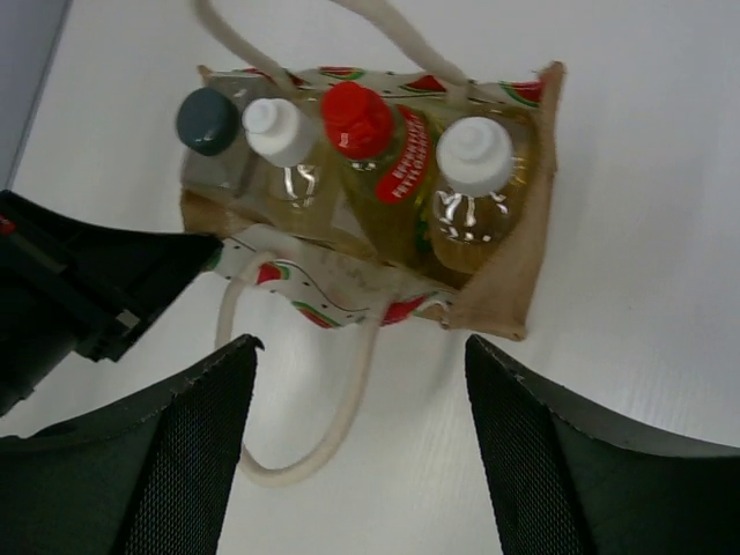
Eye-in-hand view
The white cap at (x=474, y=149) sits 7 inches from the camera.
Of the white handle at (x=348, y=409) and the yellow bottle at (x=384, y=141), the one farther from the camera is the white handle.
